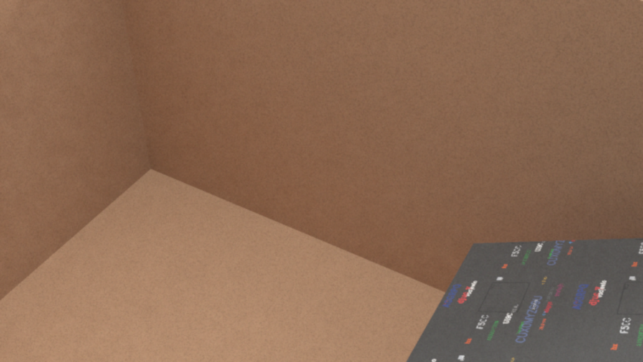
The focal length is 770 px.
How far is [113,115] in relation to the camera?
0.506 meters

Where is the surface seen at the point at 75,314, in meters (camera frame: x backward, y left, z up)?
(-0.463, 0.148, -0.080)

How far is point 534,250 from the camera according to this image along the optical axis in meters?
0.335

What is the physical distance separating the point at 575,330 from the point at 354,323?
0.200 m

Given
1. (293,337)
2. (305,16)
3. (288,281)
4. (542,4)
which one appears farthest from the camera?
(288,281)

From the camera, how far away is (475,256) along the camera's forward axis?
13.61 inches

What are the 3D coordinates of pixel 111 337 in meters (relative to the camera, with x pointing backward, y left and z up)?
(-0.451, 0.123, -0.091)

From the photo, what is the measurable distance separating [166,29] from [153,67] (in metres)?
0.036

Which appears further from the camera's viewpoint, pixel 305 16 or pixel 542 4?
pixel 305 16

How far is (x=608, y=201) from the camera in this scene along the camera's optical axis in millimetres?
381

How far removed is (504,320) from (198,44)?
0.259 metres

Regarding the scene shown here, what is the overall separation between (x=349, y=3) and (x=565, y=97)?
116mm

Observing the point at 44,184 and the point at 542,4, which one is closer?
the point at 542,4

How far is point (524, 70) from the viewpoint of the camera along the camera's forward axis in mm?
362

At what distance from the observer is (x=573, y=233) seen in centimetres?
40.3

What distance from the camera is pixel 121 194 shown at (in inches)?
21.41

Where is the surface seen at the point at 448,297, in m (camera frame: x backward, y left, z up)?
(-0.322, -0.053, -0.049)

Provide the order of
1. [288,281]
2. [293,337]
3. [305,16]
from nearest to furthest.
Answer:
[305,16]
[293,337]
[288,281]

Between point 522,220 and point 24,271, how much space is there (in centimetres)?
30.3

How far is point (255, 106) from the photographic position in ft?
1.541

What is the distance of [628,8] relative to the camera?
0.320 m

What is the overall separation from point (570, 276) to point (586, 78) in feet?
0.313
